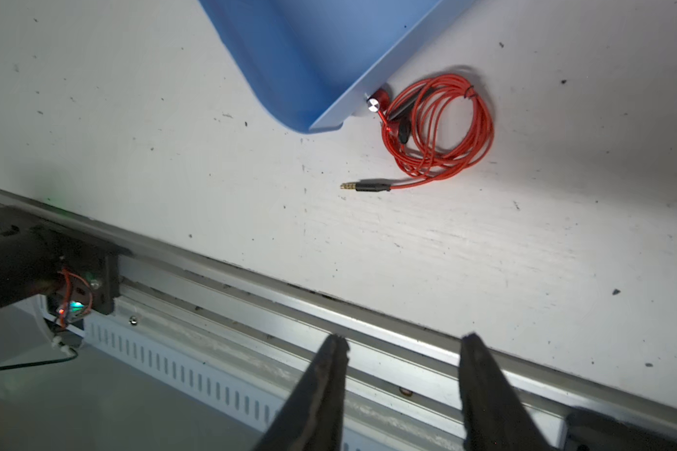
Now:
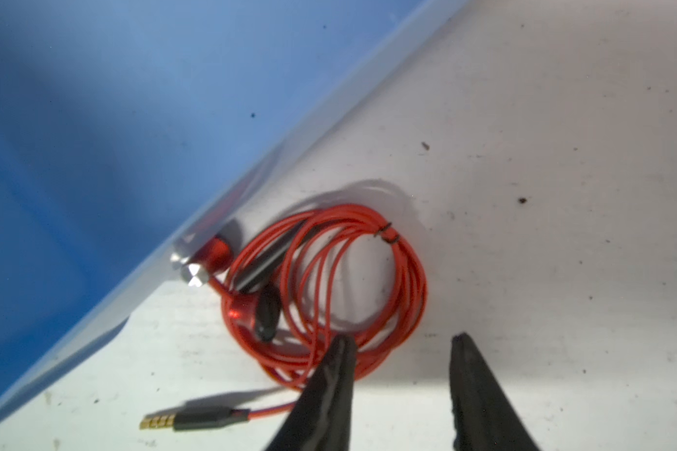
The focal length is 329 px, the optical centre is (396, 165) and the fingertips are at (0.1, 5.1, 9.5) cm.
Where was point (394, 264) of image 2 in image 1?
[473, 116]
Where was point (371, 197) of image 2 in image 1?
[464, 75]
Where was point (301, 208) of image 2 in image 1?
[424, 79]
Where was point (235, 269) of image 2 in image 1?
[389, 110]
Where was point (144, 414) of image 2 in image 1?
[341, 183]
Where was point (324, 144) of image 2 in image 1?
[440, 43]
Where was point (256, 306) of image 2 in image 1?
[399, 125]
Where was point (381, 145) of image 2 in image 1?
[473, 43]
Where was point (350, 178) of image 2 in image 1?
[452, 63]
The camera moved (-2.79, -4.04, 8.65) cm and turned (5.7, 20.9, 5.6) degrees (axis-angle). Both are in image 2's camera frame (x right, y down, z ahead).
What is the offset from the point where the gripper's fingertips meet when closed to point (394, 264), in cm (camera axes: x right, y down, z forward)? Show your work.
Match in image 1: (473, 116)
Lens distortion: small, but non-square pixels can throw off triangulation
Depth: about 11.5 cm
Right of the camera: about -0.1 cm
Down from the camera: about 3.2 cm
Offset = (right, down, depth) - fingertips = (-0.1, 3.2, 11.5) - (0.1, 5.1, 9.5) = (-0.2, -1.9, 2.0) cm
If I closed now, would that point be between the fingertips? no
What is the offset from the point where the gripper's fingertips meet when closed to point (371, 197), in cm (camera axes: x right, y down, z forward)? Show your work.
Match in image 1: (464, 75)
Lens distortion: small, but non-square pixels can throw off triangulation
Depth: about 11.2 cm
Right of the camera = (x - centre x) * depth / focal length = (371 - 396) * 11.2 / 329 = -0.9 cm
Down from the camera = (y - centre y) * depth / focal length = (197 - 165) * 11.2 / 329 = 1.1 cm
Offset = (right, down, depth) - fingertips = (-0.9, 1.1, 11.2) - (0.1, 5.1, 9.5) = (-1.0, -4.0, 1.7) cm
If I closed now, would that point be between the fingertips? no
